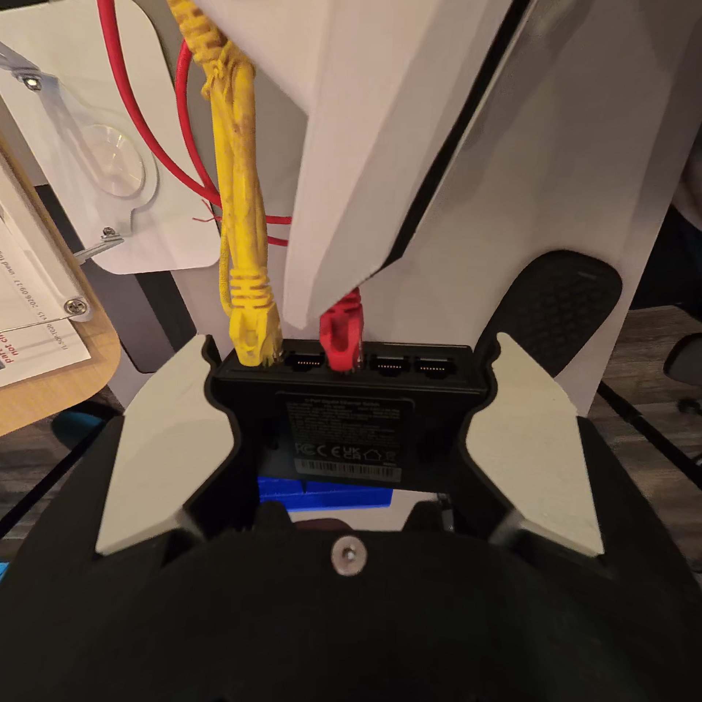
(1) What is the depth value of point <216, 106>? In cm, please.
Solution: 7.8 cm
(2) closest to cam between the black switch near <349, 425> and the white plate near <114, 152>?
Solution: The black switch
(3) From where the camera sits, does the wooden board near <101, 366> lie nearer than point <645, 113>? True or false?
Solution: True
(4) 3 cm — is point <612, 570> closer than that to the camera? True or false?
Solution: False
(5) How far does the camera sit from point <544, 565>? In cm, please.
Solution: 5.1 cm
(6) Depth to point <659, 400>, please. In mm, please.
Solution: 1397 mm
